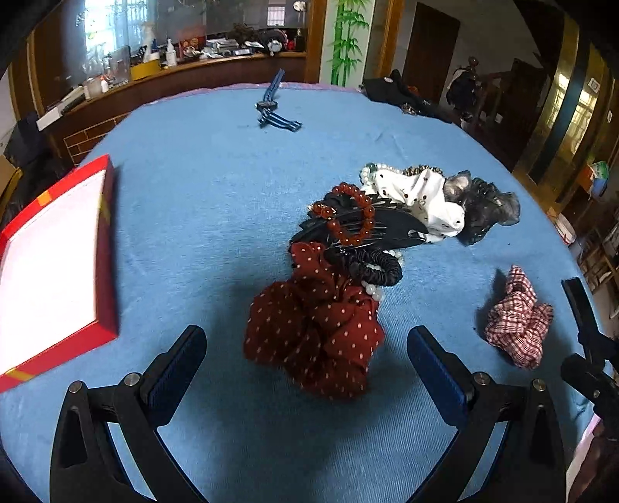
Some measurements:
which is deeper the spot at [378, 139] or the spot at [323, 246]
Use a full sentence.
Of the spot at [378, 139] and the spot at [323, 246], the one farther from the camera is the spot at [378, 139].
Let me know the depth of the spot at [320, 242]. Answer in centimetres. Use a full sentence.
The range from the camera to the spot at [320, 242] is 16 cm.
Work out how far the spot at [477, 167] is from the camera's viewpoint. Answer in centimetres. Use a full sentence.
The camera sees the spot at [477, 167] at a depth of 33 cm.
For this image, is the camera closer to the spot at [239, 167] or not, when compared with the spot at [375, 105]?
Yes.
depth from camera for the spot at [365, 264]
Answer in centimetres. Use a full sentence.
In camera coordinates, the spot at [365, 264] has a depth of 14 cm.
Next, the distance between the spot at [375, 105] and the spot at [378, 139]. Answer in centimetres. Use a full sentence.
From the spot at [375, 105] to the spot at [378, 139] it is 22 cm.
